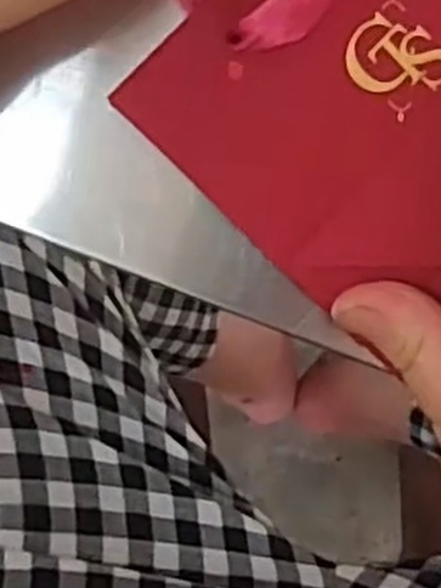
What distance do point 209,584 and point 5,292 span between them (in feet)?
0.598

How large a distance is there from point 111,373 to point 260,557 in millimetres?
125

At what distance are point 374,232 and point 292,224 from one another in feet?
0.082

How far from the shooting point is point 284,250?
27.0 cm

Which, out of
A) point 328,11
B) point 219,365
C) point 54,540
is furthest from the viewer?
point 219,365

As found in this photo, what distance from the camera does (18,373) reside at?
48.1 cm

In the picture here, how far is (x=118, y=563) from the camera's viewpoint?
474 mm

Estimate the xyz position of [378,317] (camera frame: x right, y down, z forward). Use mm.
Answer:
(45, 7, 259)

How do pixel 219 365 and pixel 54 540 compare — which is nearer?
pixel 54 540

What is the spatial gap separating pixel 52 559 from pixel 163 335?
21.9cm

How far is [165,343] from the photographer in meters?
0.664

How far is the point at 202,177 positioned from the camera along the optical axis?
0.268 meters

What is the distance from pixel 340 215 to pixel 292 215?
1.5 centimetres

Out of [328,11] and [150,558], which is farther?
[150,558]

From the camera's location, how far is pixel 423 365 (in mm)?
256

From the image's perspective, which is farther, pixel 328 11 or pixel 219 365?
pixel 219 365

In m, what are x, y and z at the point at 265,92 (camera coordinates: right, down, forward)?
(0.013, -0.059, 0.263)

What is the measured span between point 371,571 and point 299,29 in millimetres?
334

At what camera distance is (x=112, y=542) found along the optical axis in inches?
18.74

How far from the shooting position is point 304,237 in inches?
10.59

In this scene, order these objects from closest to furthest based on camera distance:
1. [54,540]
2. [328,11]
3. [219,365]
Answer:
1. [328,11]
2. [54,540]
3. [219,365]

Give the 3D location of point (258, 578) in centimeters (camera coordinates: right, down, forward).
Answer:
(2.1, 14.7, 48.4)

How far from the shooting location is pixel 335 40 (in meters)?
0.263
